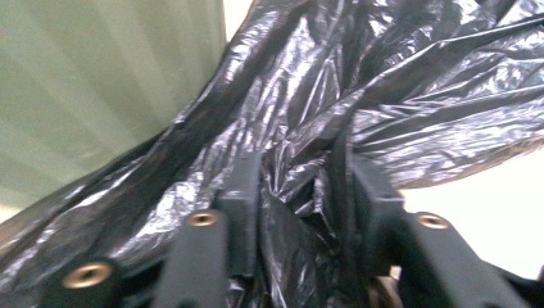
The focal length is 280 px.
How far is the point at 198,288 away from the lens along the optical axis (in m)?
0.048

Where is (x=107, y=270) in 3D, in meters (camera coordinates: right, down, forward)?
(-0.033, 0.023, 0.056)

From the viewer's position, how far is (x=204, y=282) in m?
0.049

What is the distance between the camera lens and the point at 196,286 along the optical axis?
0.158ft

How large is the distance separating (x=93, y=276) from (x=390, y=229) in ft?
0.222

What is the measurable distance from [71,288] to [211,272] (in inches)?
1.01

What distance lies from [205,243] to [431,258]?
4.5 cm

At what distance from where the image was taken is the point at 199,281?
0.049 metres

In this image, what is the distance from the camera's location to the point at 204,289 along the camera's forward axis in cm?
4.8

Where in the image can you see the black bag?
[302, 148]

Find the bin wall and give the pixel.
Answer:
(103, 84)

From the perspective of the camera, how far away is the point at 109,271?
55 millimetres

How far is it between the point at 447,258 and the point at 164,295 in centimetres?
5.2

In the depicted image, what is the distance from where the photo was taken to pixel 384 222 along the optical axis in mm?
70

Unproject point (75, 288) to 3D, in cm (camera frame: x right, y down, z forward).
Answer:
(-3.6, 2.4, 5.0)

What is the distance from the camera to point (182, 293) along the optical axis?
0.153 ft
